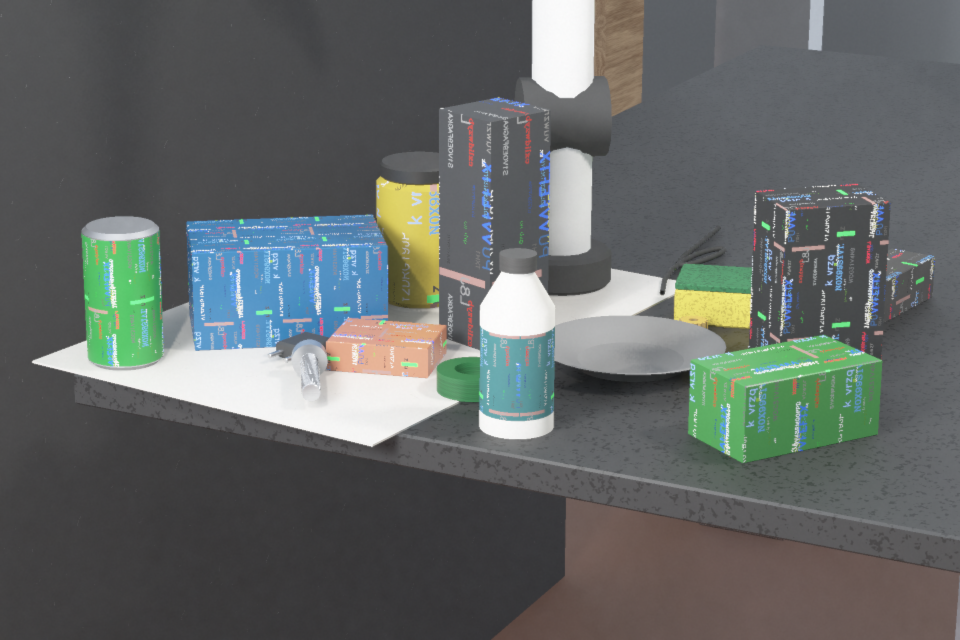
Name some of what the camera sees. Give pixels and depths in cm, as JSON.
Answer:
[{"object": "box", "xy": [784, 398], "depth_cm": 180.5}]

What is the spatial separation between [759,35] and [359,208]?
100.0 cm

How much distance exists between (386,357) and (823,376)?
388 mm

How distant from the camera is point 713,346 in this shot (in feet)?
6.64

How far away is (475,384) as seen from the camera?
1.92m

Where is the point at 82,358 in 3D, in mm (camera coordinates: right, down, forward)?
(-348, 34, 2032)

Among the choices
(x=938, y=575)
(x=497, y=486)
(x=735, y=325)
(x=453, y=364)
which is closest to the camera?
(x=453, y=364)

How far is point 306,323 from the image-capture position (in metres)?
2.06

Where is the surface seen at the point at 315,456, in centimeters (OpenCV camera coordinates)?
(-21.5, 17.9, 303.9)

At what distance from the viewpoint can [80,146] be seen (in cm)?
248.0

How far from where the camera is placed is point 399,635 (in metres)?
3.34

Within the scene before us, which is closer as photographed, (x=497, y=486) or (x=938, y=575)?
(x=497, y=486)

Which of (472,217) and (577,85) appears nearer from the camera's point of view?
(472,217)

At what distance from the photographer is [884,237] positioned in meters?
1.94

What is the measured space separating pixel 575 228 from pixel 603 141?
9.0cm

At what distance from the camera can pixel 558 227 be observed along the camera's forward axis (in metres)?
2.21

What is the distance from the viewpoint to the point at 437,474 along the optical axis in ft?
11.07

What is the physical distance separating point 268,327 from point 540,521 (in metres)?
1.73
